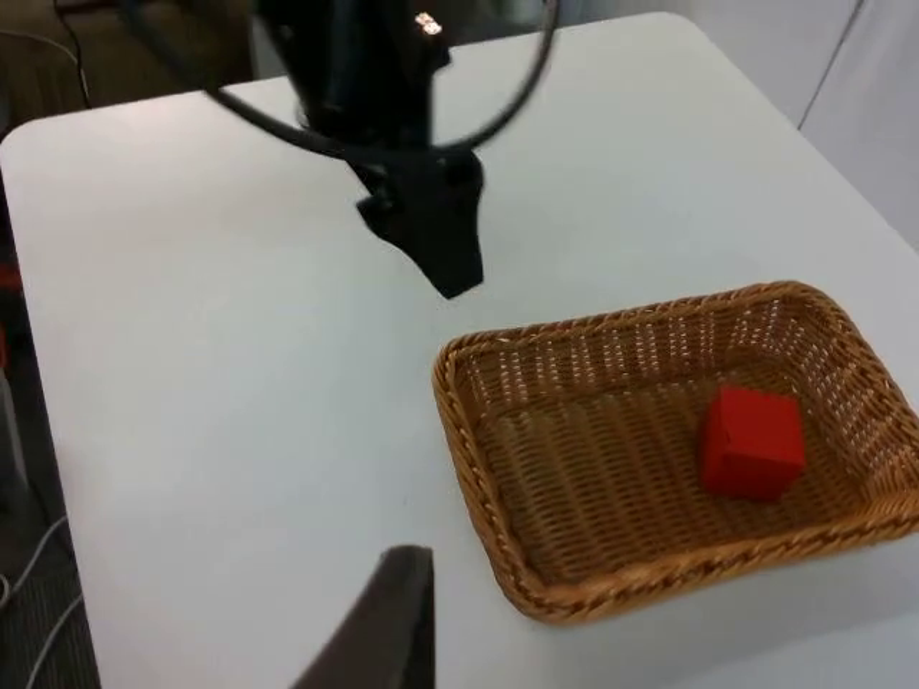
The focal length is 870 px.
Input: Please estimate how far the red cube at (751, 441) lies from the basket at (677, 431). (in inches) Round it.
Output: 3 in
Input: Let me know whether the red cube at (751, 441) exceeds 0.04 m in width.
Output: Yes
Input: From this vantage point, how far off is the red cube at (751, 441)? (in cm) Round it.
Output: 54 cm
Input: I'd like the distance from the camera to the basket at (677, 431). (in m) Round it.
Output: 0.60 m
